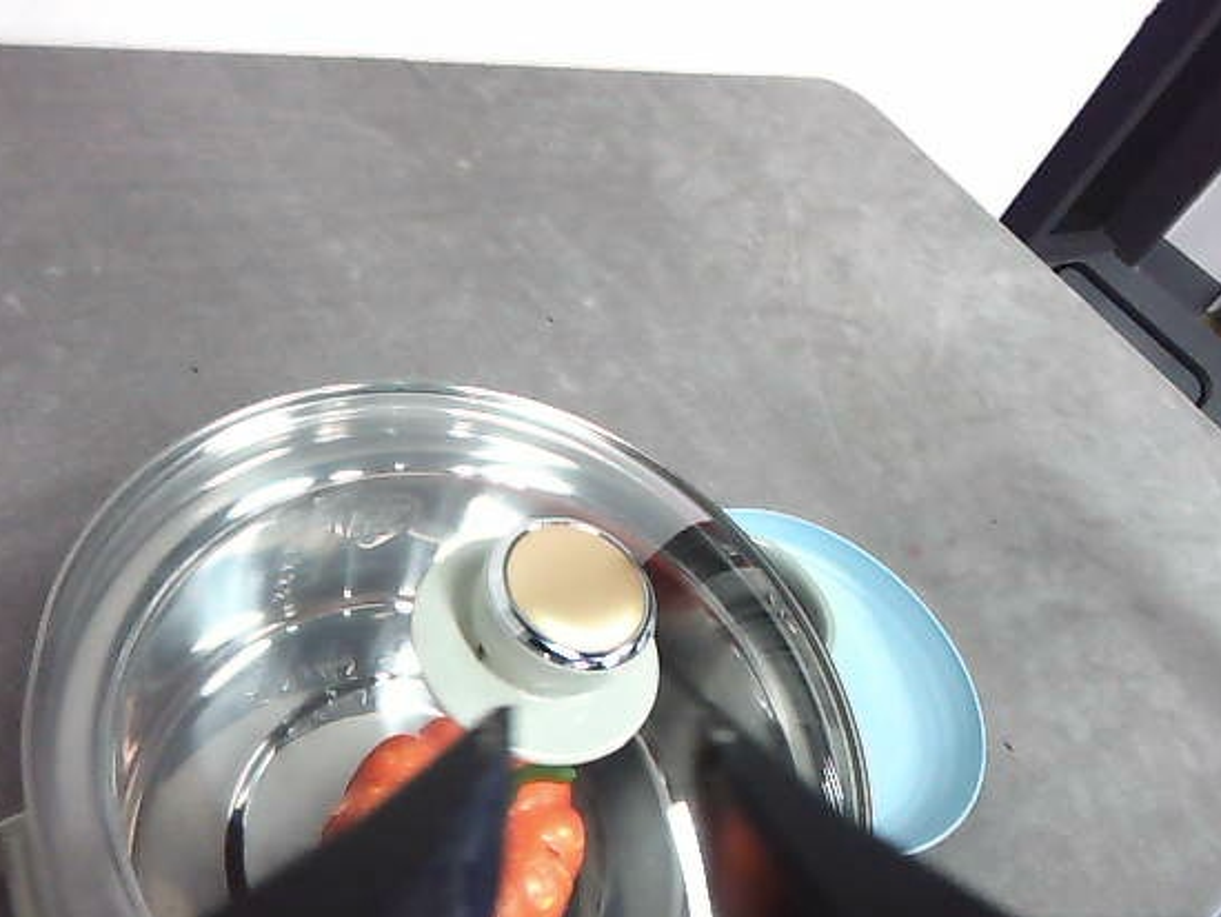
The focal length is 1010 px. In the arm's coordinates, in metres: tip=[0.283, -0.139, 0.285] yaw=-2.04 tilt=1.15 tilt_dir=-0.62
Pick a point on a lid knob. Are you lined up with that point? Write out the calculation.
Lid knob: pixel (569, 593)
Spot straight below the gripper: below the image
Error right in the image ≈ 0.016 m
Error up in the image ≈ 0.091 m
Image right, in the arm's axes = (cos(yaw), sin(yaw)) = (cos(-2.04), sin(-2.04)) = (-0.452, -0.892)
Image up, in the arm's axes = (-sin(yaw), cos(yaw)) = (0.892, -0.452)
Move = error right × image right + error up × image up = 0.016 × (-0.452, -0.892) + 0.091 × (0.892, -0.452) = (0.074, -0.055) m
New position = tip + move = (0.283, -0.139) + (0.074, -0.055) = (0.357, -0.194) m
Length of the move = √(0.074² + (-0.055)²) = 0.092 m
Lined up (within 0.02 m)? 0.092 ≥ 0.02, so no
